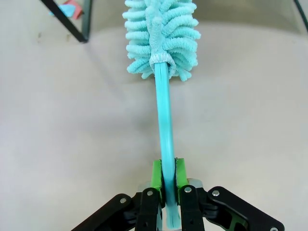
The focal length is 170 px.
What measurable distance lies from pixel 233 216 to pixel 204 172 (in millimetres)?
125

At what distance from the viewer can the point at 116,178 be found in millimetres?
204

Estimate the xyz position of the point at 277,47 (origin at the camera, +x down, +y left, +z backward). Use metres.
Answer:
(-0.111, -0.190, -0.211)

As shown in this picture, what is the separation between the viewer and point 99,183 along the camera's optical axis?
0.203 meters

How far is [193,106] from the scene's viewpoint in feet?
0.678

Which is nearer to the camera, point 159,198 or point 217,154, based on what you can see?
point 159,198

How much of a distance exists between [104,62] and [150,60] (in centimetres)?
10.0

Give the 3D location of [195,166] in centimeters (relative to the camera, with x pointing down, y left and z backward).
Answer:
(5.9, -4.8, -20.5)

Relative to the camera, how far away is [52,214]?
0.202 m

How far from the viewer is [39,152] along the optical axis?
203 mm

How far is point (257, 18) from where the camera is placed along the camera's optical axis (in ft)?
0.698

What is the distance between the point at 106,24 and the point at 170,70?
5.36 inches

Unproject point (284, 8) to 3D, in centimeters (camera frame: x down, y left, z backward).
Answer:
(-20.8, -24.2, -21.5)

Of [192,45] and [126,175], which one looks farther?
[126,175]

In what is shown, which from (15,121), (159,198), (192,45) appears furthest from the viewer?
(15,121)

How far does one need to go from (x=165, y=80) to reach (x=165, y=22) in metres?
0.049

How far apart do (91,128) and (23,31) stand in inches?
8.43

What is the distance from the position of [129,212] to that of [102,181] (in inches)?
4.87

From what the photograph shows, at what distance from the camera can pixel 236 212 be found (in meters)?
0.080

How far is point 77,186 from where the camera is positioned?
0.203 metres

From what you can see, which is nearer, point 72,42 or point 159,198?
point 159,198

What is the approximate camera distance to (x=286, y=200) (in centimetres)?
20.4

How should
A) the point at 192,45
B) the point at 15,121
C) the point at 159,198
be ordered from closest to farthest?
1. the point at 159,198
2. the point at 192,45
3. the point at 15,121
